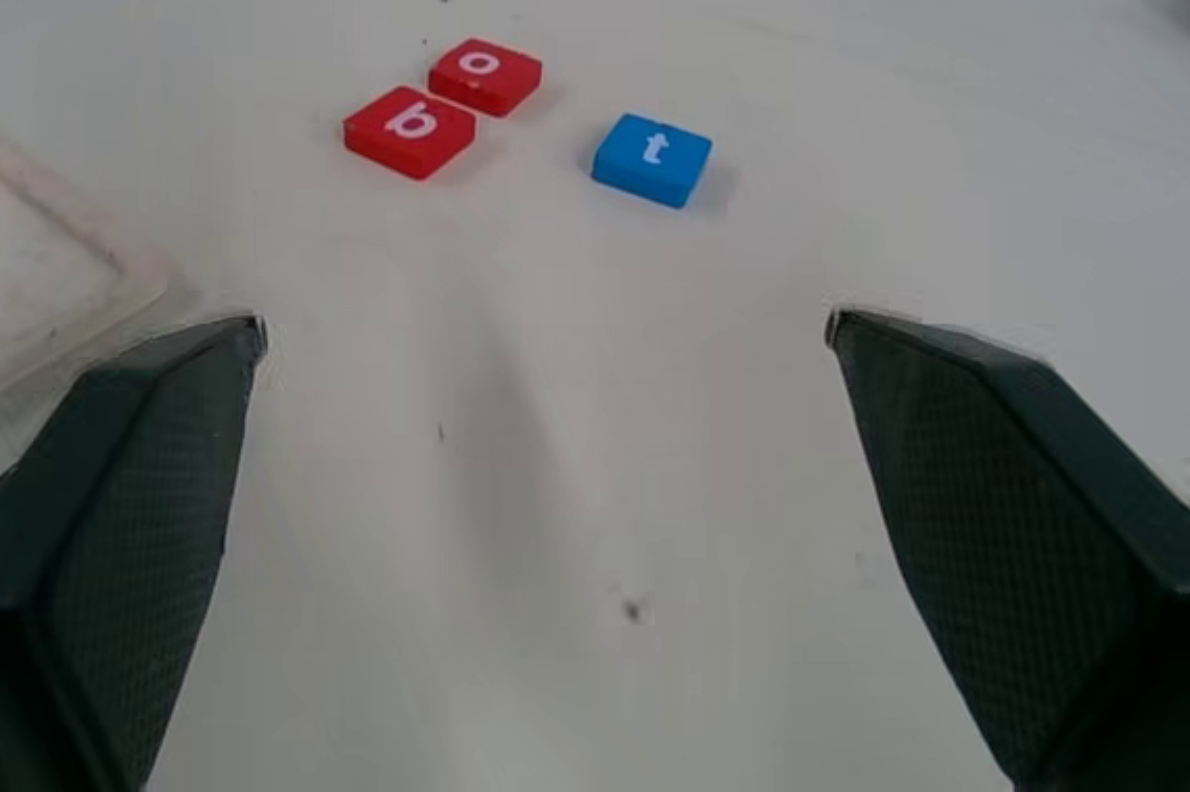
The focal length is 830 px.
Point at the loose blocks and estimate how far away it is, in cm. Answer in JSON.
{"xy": [479, 78], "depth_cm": 29.6}
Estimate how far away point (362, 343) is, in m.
0.215
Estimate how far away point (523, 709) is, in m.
0.151
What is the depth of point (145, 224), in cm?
24.5
